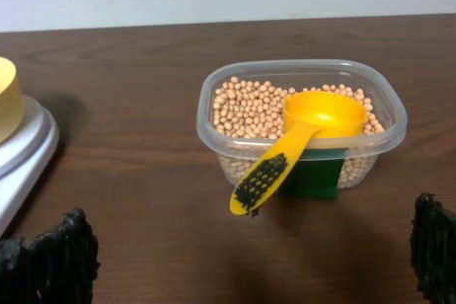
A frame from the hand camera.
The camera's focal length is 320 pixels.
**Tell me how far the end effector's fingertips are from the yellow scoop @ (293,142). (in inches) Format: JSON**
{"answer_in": 5}

